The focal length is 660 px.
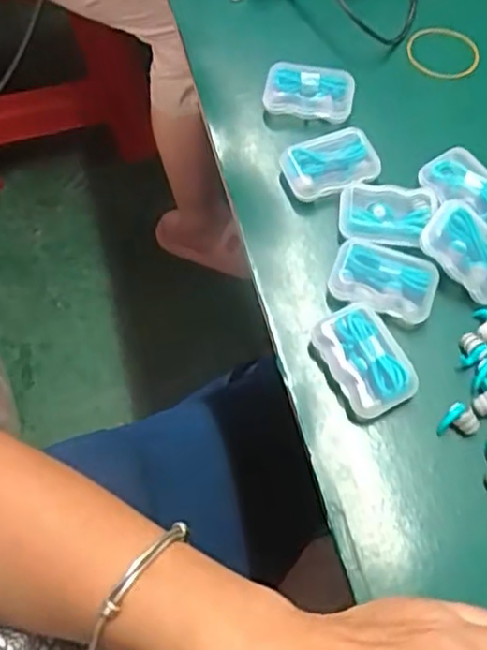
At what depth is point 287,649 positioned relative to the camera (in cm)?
25.9

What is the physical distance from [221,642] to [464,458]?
0.470 ft

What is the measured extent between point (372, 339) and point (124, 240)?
95.2 centimetres

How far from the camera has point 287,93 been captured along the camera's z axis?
398mm

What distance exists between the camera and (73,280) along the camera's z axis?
1.197m

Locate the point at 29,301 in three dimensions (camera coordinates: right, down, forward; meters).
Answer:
(-0.365, -0.044, 1.155)

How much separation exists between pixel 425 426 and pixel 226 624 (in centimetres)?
13.3

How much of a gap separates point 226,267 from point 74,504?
87.9 cm

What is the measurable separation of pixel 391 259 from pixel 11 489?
21.6cm

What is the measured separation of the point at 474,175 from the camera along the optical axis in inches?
14.40

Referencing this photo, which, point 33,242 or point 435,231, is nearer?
point 435,231

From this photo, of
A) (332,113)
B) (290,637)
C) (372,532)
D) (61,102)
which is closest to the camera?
(290,637)

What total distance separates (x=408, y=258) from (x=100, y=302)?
0.917 metres

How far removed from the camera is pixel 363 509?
31.4 cm

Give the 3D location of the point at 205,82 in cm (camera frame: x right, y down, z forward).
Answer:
(-2.5, -15.8, 41.7)

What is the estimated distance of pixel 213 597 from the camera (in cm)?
27.7

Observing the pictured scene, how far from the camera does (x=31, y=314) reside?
1149 mm

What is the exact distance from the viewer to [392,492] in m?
0.317

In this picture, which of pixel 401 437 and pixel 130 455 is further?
pixel 130 455

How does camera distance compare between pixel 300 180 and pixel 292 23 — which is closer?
pixel 300 180

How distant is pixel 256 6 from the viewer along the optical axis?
17.47 inches

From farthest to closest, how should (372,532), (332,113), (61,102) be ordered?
(61,102)
(332,113)
(372,532)

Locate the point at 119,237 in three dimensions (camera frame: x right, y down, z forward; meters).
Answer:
(-0.229, -0.165, 1.229)
